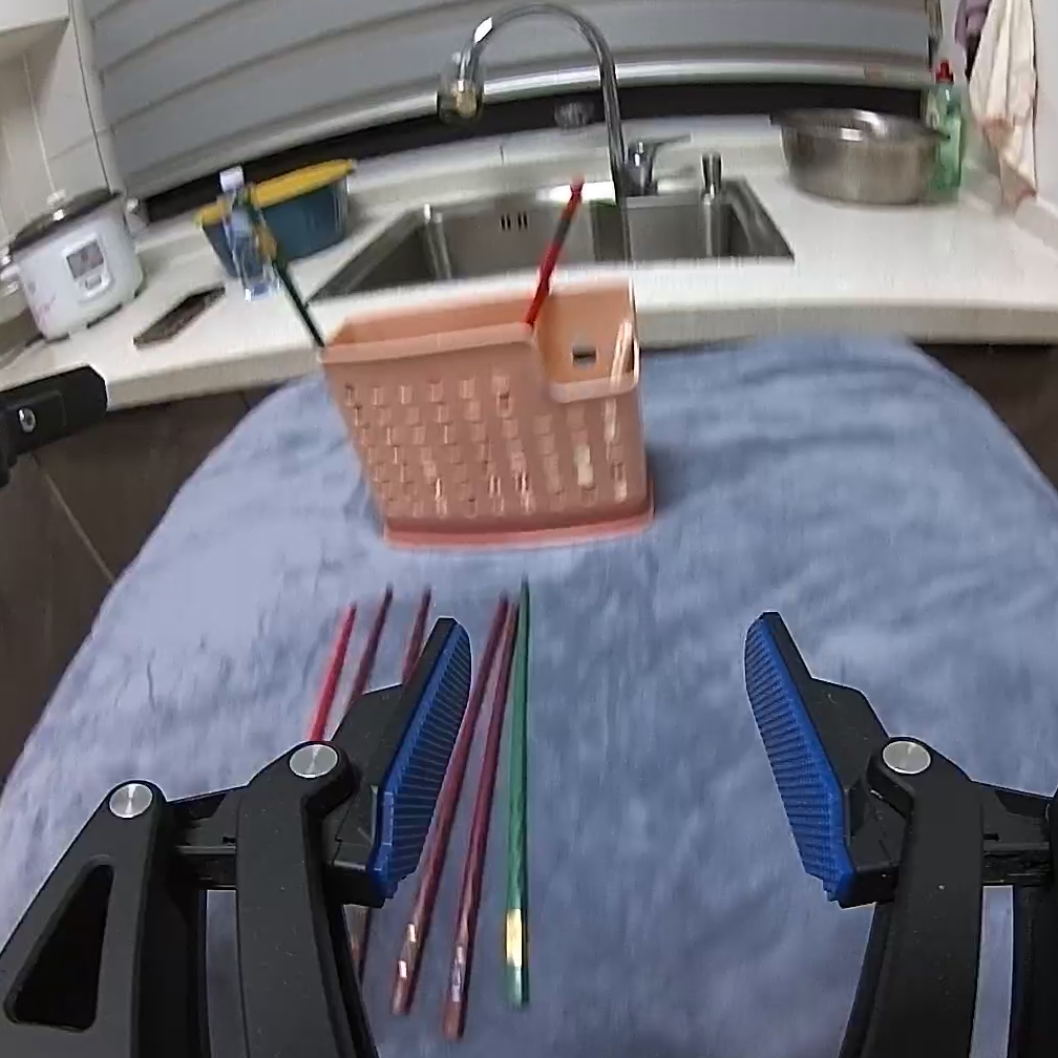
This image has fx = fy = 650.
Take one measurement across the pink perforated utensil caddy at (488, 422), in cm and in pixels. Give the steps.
Real size ≈ 15.6 cm
Edge pixels: (472, 301), (505, 544)
Size in the image = √((505 − 472)² + (544 − 301)²) = 245 px
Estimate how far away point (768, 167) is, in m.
1.004
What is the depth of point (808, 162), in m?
0.826
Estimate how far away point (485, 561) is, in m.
0.403
